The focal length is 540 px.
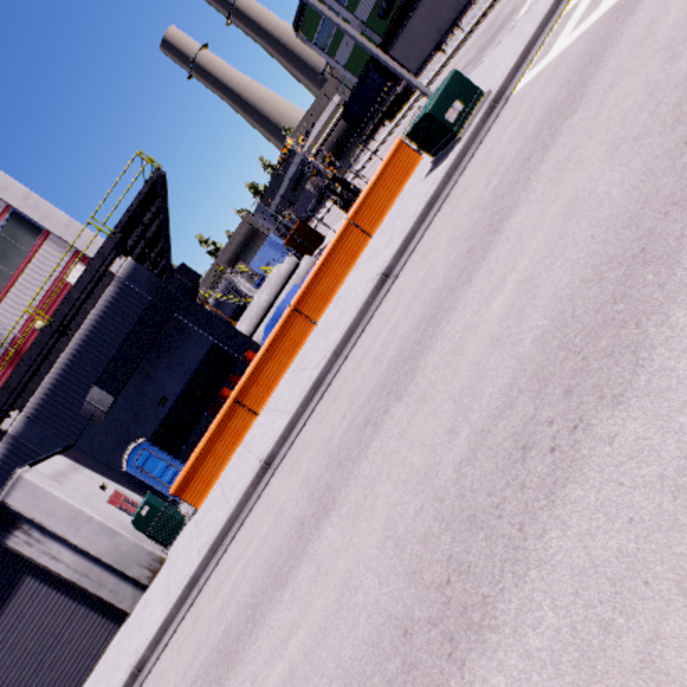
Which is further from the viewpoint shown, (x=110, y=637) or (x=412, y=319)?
(x=110, y=637)

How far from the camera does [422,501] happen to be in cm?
531

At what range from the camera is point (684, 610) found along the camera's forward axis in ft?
8.78

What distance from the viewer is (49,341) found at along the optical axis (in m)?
20.1

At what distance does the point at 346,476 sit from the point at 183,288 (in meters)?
17.0

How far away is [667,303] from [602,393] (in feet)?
2.58

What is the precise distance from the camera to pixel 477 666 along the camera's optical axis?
343 cm

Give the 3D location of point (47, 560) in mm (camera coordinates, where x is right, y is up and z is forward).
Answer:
(-8335, -6115, 13735)

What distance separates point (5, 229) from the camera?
2153 centimetres

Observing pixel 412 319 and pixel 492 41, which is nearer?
pixel 412 319

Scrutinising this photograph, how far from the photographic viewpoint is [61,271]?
21.9 m

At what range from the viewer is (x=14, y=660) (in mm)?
13433

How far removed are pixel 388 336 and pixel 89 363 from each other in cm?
1674

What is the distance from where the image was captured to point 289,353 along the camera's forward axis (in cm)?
1629

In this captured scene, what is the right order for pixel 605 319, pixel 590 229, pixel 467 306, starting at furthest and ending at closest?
1. pixel 467 306
2. pixel 590 229
3. pixel 605 319

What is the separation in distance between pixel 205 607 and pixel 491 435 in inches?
278

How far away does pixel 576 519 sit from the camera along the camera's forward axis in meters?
3.57

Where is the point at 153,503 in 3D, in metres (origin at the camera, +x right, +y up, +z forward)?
(-5.80, -4.88, 15.39)

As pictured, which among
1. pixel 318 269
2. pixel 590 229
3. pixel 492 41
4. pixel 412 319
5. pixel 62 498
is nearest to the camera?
pixel 590 229

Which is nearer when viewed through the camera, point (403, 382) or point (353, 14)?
point (403, 382)

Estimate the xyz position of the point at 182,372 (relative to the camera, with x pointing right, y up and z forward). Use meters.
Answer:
(-7.20, -1.32, 23.03)

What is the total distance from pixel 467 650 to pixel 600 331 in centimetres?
270

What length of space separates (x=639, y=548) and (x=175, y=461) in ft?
65.7
